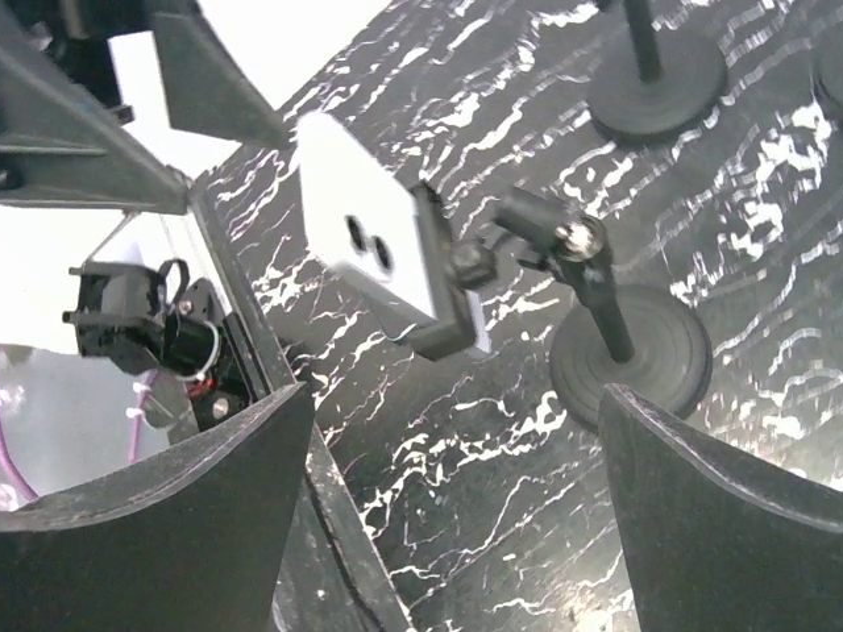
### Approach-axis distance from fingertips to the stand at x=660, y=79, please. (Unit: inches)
14.5

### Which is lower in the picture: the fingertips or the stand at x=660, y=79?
the fingertips

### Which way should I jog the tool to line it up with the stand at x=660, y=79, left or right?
right

